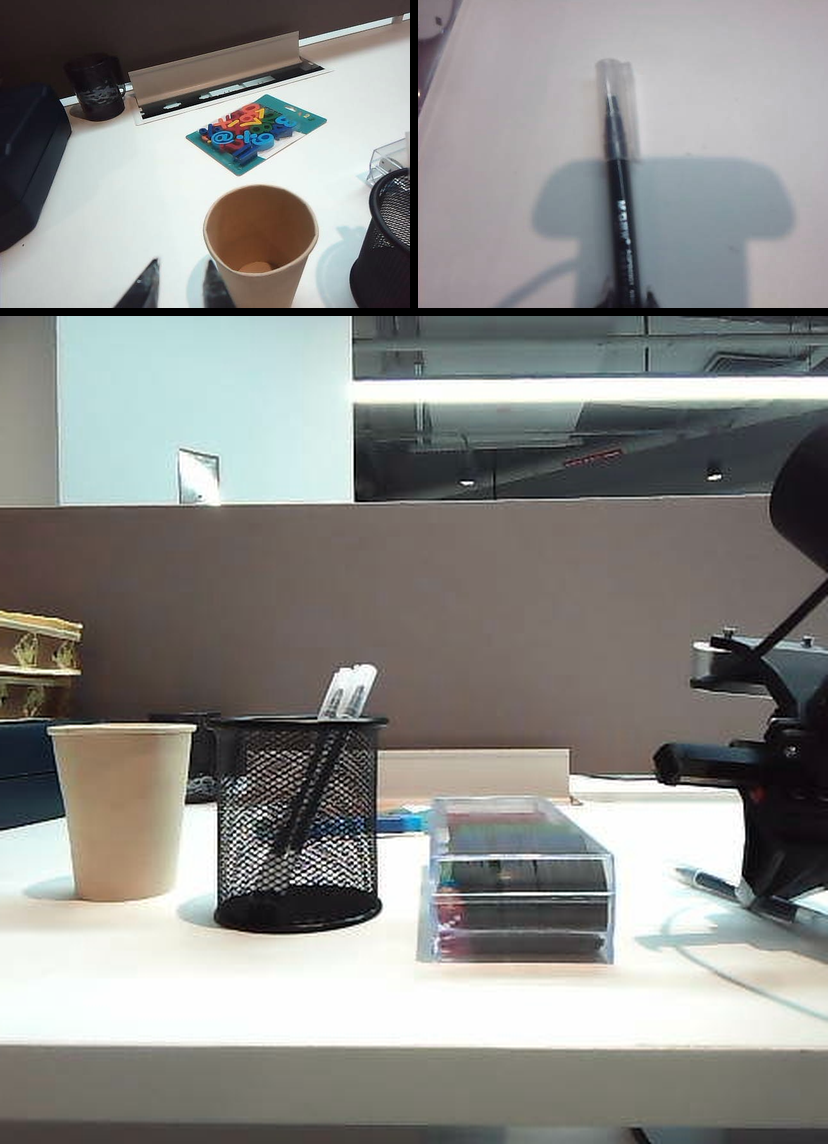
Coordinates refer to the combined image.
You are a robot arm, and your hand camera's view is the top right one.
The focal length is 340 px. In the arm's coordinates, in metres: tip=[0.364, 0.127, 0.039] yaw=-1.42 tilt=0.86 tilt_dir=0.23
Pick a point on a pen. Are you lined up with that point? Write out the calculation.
Pen: at (620, 211)
Where the gripper would land if lowered straight down: (632, 296)
Gap right in the picture ≈ -0.005 m
Gap up in the picture ≈ 0.025 m
Picture right, in the arm's axes = (cos(yaw), sin(yaw)) = (cos(-1.42), sin(-1.42)) = (0.150, -0.989)
Picture up, in the arm's axes = (-sin(yaw), cos(yaw)) = (0.989, 0.150)
Move = gap right × picture right + gap up × picture up = -0.005 × (0.150, -0.989) + 0.025 × (0.989, 0.150) = (0.024, 0.009) m
Target = tip + move = (0.364, 0.127) + (0.024, 0.009) = (0.388, 0.136) m
Length of the move = √(0.024² + 0.009²) = 0.026 m
Lined up (within 0.02 m)? 0.026 ≥ 0.02, so no
